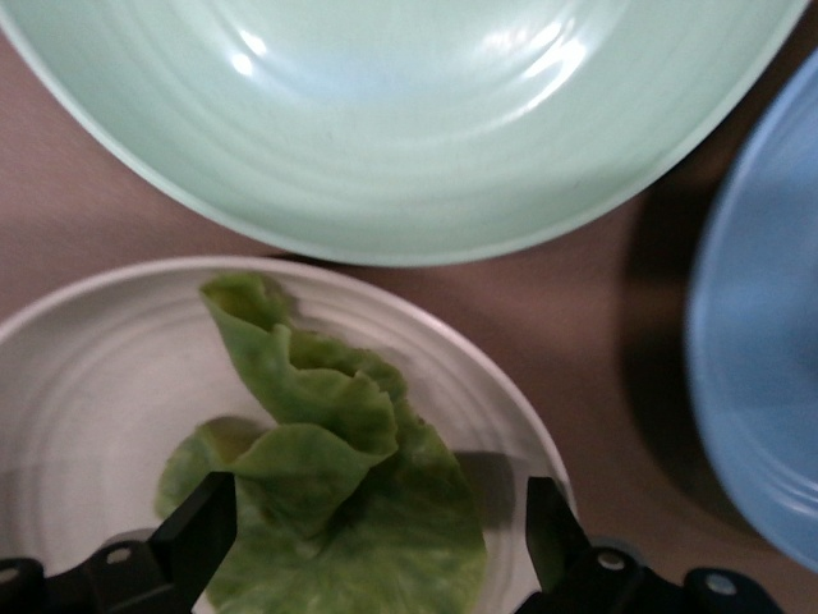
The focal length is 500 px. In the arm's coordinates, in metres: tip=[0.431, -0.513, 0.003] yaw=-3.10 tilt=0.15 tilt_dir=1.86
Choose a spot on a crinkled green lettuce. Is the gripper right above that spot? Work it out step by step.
Crinkled green lettuce: at (339, 499)
Spot straight below the gripper: (381, 499)
Gap right in the image ≈ -0.012 m
Gap up in the image ≈ 0.011 m
Image right, in the arm's axes = (cos(yaw), sin(yaw)) = (cos(-3.10), sin(-3.10)) = (-0.999, -0.042)
Image up, in the arm's axes = (-sin(yaw), cos(yaw)) = (0.042, -0.999)
Move = gap right * image right + gap up * image up = -0.012 * (-0.999, -0.042) + 0.011 * (0.042, -0.999) = (0.012, -0.010) m
Goal = tip + move = (0.431, -0.513) + (0.012, -0.010) = (0.443, -0.523) m
Length of the move = sqrt(0.012^2 + (-0.010)^2) = 0.016 m
Lined up (within 0.02 m)? 0.016 < 0.02, so yes
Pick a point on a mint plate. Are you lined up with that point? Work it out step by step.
Mint plate: at (409, 114)
Spot straight below the gripper: (381, 499)
Gap right in the image ≈ 0.012 m
Gap up in the image ≈ 0.120 m
Image right, in the arm's axes = (cos(yaw), sin(yaw)) = (cos(-3.10), sin(-3.10)) = (-0.999, -0.042)
Image up, in the arm's axes = (-sin(yaw), cos(yaw)) = (0.042, -0.999)
Move = gap right * image right + gap up * image up = 0.012 * (-0.999, -0.042) + 0.120 * (0.042, -0.999) = (-0.007, -0.120) m
Goal = tip + move = (0.431, -0.513) + (-0.007, -0.120) = (0.424, -0.633) m
Length of the move = sqrt((-0.007)^2 + (-0.120)^2) = 0.120 m
Lined up (within 0.02 m)? 0.120 >= 0.02, so no
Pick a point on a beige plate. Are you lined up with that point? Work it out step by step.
Beige plate: at (492, 390)
Spot straight below the gripper: (381, 499)
Gap right in the image ≈ 0.033 m
Gap up in the image ≈ 0.044 m
Image right, in the arm's axes = (cos(yaw), sin(yaw)) = (cos(-3.10), sin(-3.10)) = (-0.999, -0.042)
Image up, in the arm's axes = (-sin(yaw), cos(yaw)) = (0.042, -0.999)
Move = gap right * image right + gap up * image up = 0.033 * (-0.999, -0.042) + 0.044 * (0.042, -0.999) = (-0.031, -0.045) m
Goal = tip + move = (0.431, -0.513) + (-0.031, -0.045) = (0.400, -0.558) m
Length of the move = sqrt((-0.031)^2 + (-0.045)^2) = 0.055 m
Lined up (within 0.02 m)? 0.055 >= 0.02, so no
